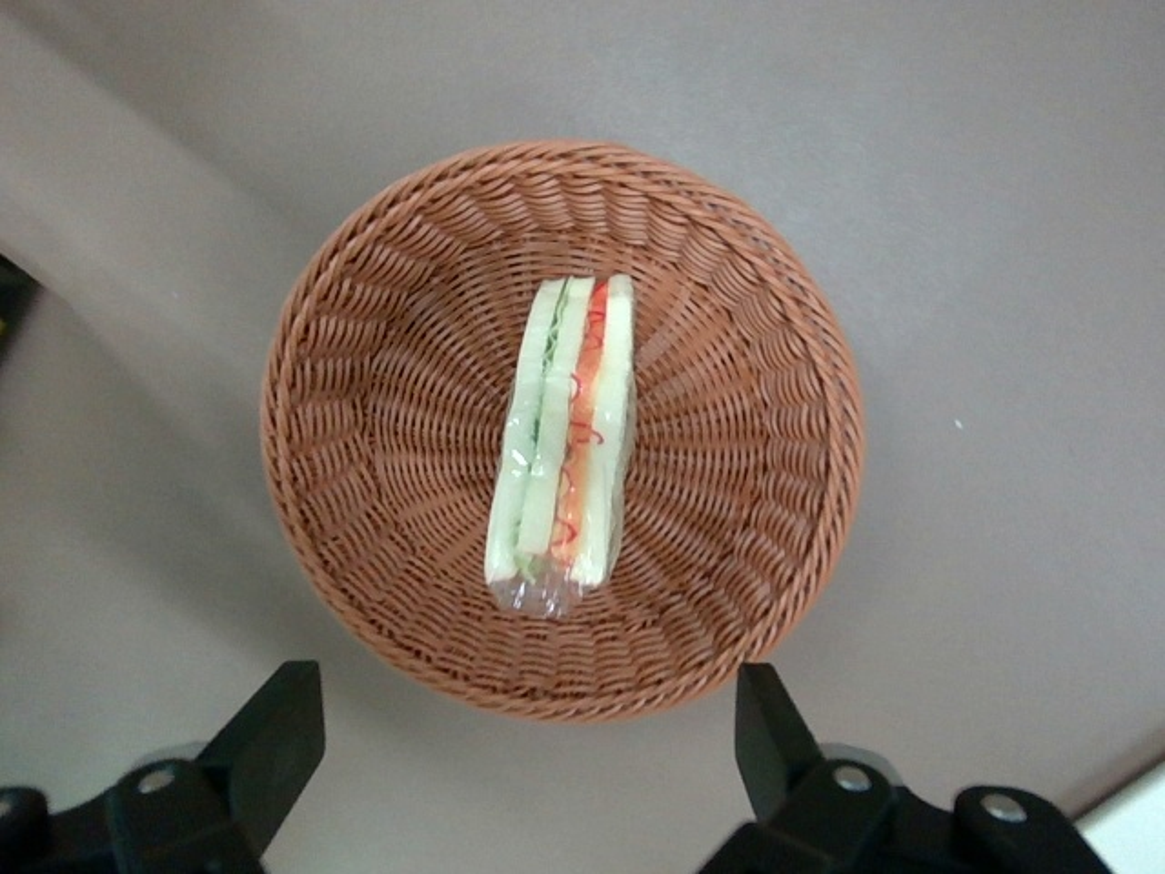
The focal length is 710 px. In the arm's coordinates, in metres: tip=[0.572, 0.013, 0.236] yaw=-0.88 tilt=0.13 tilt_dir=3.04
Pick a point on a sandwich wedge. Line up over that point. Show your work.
Sandwich wedge: pixel (567, 439)
Going straight down, the gripper lands at: (584, 497)
Error right in the picture ≈ -0.009 m
Error up in the picture ≈ 0.020 m
Picture right, in the arm's axes = (cos(yaw), sin(yaw)) = (cos(-0.88), sin(-0.88)) = (0.637, -0.771)
Picture up, in the arm's axes = (-sin(yaw), cos(yaw)) = (0.771, 0.637)
Move = error right × picture right + error up × picture up = -0.009 × (0.637, -0.771) + 0.020 × (0.771, 0.637) = (0.010, 0.020) m
Target = tip + move = (0.572, 0.013) + (0.010, 0.020) = (0.582, 0.033) m
Distance to move = √(0.010² + 0.020²) = 0.022 m
Lined up before moving (within 0.02 m)? 0.022 ≥ 0.02, so no
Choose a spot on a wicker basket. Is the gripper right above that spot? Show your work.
Wicker basket: pixel (366, 439)
Going straight down, the gripper lands at: (584, 497)
Error right in the picture ≈ -0.132 m
Error up in the picture ≈ -0.004 m
Picture right, in the arm's axes = (cos(yaw), sin(yaw)) = (cos(-0.88), sin(-0.88)) = (0.637, -0.771)
Picture up, in the arm's axes = (-sin(yaw), cos(yaw)) = (0.771, 0.637)
Move = error right × picture right + error up × picture up = -0.132 × (0.637, -0.771) + (-0.004) × (0.771, 0.637) = (-0.087, 0.099) m
Target = tip + move = (0.572, 0.013) + (-0.087, 0.099) = (0.485, 0.112) m
Distance to move = √((-0.087)² + 0.099²) = 0.132 m
Lined up (within 0.02 m)? 0.132 ≥ 0.02, so no
